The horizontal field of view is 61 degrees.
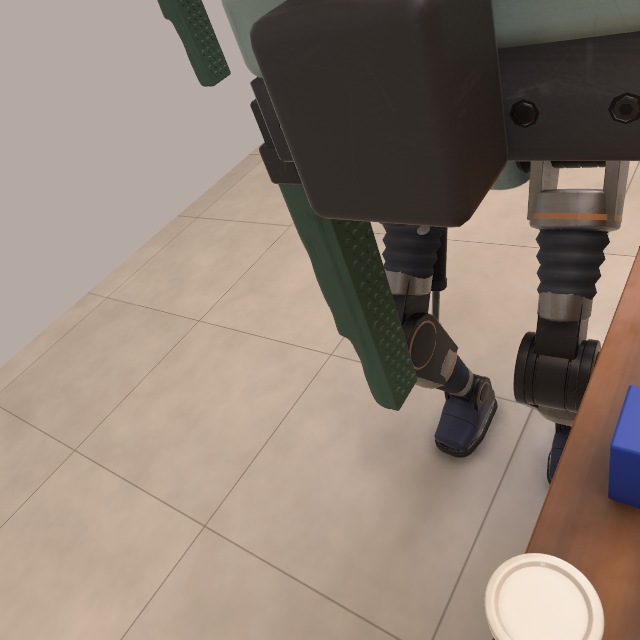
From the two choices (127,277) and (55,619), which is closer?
(55,619)

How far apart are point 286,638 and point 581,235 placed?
92.4 cm

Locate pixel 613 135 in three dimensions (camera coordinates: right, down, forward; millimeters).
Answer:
(46, -29, 86)

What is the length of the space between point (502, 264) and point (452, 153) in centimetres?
173.2

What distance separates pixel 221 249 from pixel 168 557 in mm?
1363

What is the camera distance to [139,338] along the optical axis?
204.3 centimetres

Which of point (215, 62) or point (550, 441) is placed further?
point (550, 441)

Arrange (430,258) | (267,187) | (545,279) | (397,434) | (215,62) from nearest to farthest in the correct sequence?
(215,62), (545,279), (430,258), (397,434), (267,187)

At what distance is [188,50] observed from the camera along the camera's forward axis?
0.297 meters

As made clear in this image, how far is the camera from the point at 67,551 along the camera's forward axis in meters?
1.415

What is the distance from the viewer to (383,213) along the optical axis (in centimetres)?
9.3

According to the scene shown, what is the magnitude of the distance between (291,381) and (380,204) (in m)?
1.545

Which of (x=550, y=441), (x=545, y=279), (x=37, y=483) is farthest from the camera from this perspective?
(x=37, y=483)

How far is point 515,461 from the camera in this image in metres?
1.213

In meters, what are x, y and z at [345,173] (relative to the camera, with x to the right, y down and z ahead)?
(0.004, -0.025, 0.092)

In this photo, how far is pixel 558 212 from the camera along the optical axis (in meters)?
0.746

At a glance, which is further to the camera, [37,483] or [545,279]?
[37,483]

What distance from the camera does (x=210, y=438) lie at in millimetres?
1553

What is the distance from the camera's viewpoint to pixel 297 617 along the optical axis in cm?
111.1

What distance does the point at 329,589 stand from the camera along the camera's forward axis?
3.715 feet

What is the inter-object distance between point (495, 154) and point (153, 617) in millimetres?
1368

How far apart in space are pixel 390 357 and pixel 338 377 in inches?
54.75

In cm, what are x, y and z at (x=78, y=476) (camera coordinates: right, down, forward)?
(-70.8, 45.9, 160.5)
